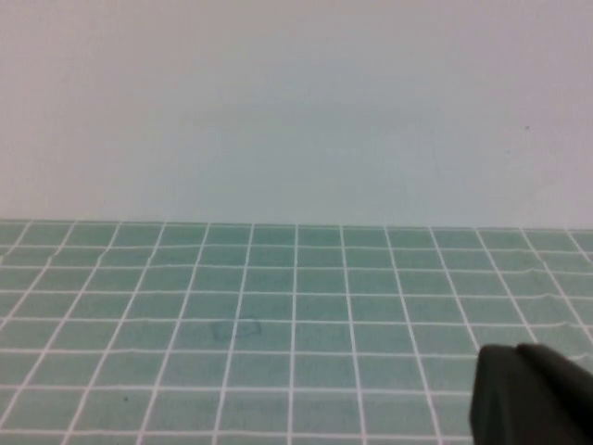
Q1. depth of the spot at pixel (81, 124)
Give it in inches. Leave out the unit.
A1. 22

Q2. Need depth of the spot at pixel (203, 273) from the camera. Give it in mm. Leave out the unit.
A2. 529

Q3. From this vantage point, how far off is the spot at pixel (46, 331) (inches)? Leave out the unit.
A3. 18

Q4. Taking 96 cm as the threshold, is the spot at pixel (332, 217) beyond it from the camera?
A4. Nope.

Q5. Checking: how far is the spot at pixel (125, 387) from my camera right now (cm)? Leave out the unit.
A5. 41

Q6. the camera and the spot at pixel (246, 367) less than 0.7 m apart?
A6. Yep.

